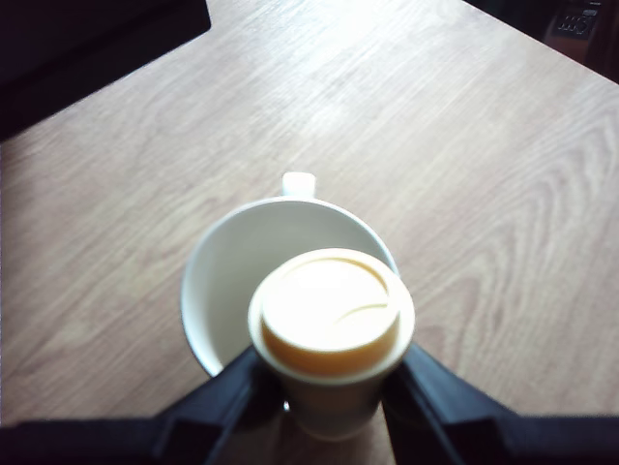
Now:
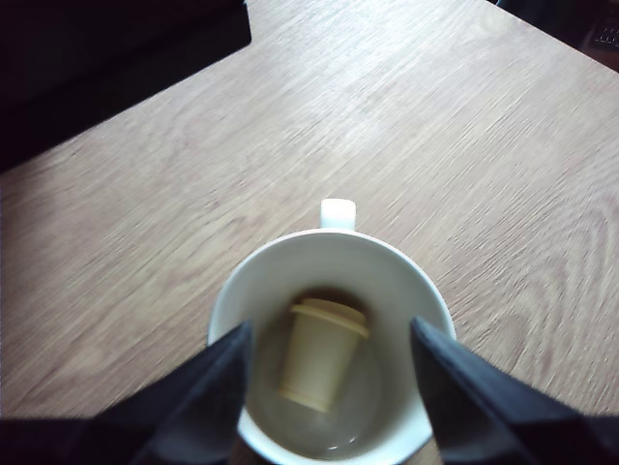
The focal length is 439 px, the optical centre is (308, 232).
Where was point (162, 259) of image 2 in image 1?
[139, 238]
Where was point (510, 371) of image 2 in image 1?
[464, 329]
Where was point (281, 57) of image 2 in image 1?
[249, 47]
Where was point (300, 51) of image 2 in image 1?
[266, 41]
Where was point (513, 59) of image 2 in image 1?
[467, 44]
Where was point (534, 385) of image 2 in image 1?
[486, 339]
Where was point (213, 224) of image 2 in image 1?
[187, 205]
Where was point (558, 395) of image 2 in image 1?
[509, 348]
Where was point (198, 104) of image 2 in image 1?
[170, 92]
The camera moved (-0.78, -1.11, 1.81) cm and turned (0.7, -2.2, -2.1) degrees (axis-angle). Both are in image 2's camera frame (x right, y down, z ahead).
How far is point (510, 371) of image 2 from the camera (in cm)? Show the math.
Same point in image 1: (464, 329)
Lens distortion: small
Corrected for the turn = (464, 329) rotated by (-0.7, 2.2, 2.1) degrees = (480, 342)
Shift in x = 480 − 510 = -30 px
Pixels from centre = 480 − 308 = 172 px
Depth = (focal length × move right − pixels from centre × move ahead) ÷ shift = (439 × (-0.78) − 172 × 1.81) ÷ (-30) = (-342.42 − 311.32) ÷ (-30) = -653.74 ÷ (-30) = 21.8 cm
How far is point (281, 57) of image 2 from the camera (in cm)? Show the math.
Same point in image 1: (249, 47)
Lens distortion: small
Corrected for the turn = (249, 47) rotated by (-0.7, 2.2, 2.1) degrees = (273, 52)
Shift in x = 273 − 281 = -8 px, too small to triangulate
Depth ≈ 32.4 cm
